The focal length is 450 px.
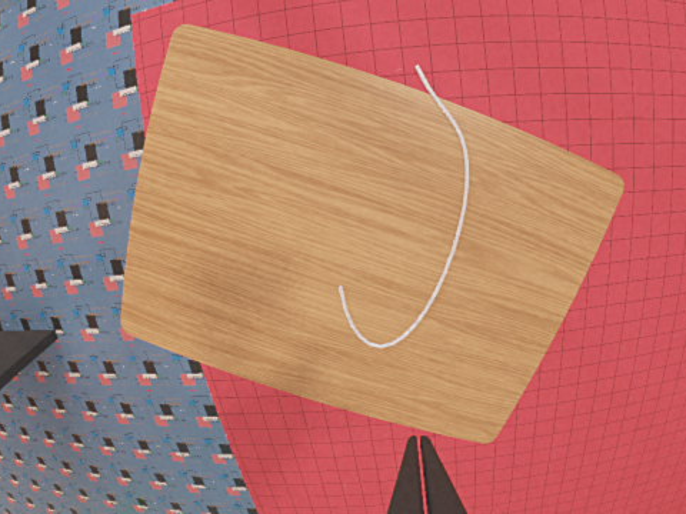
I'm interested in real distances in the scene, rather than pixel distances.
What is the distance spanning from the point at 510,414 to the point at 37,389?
208.6 cm

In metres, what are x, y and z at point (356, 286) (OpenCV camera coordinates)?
(0.013, 0.027, 0.421)

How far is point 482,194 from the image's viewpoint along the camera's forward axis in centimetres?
38.2

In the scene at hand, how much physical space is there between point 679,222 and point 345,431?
0.42m

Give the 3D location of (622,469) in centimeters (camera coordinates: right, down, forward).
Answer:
(36.5, 28.6, 47.8)

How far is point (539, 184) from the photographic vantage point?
37.3 cm

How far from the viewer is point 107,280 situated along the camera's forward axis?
1484mm

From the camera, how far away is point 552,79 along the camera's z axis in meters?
0.34

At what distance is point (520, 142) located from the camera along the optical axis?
14.29 inches

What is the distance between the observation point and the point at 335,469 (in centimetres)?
50.3

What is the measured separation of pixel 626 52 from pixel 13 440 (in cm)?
284.8

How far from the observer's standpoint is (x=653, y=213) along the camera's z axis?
36.9 centimetres

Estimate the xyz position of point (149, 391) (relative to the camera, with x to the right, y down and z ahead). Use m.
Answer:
(-0.769, 0.525, 1.631)

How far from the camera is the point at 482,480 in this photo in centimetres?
49.4

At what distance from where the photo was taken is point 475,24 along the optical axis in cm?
33.5
